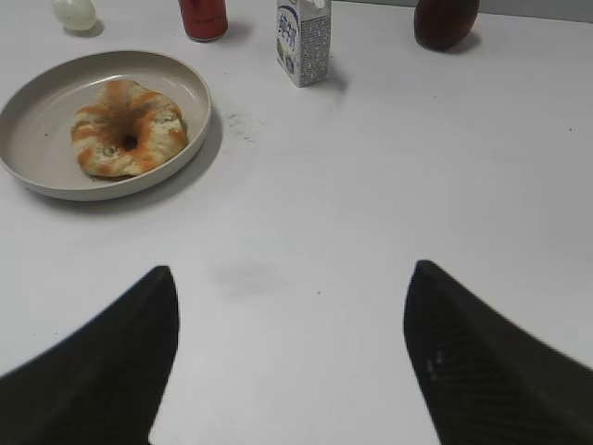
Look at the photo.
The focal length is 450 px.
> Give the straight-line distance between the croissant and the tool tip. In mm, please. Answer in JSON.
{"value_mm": 383}
